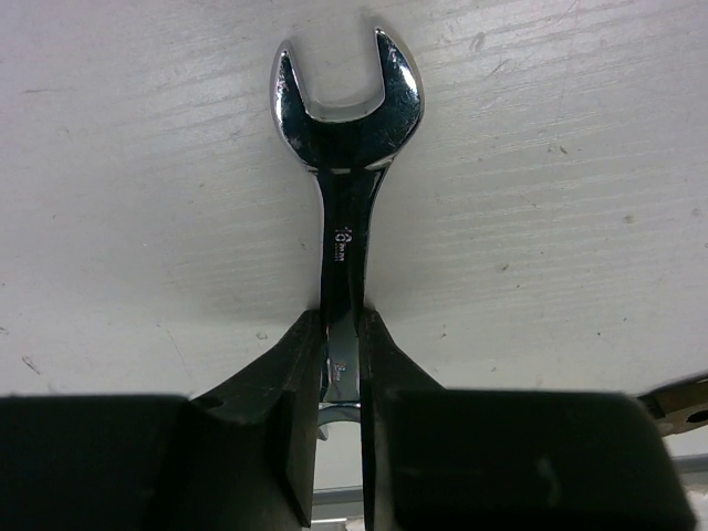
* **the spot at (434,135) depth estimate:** 0.10 m
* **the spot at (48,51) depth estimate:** 0.09 m
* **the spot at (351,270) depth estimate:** 0.13 m
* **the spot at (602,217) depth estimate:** 0.12 m
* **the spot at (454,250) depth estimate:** 0.13 m
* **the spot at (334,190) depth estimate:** 0.11 m
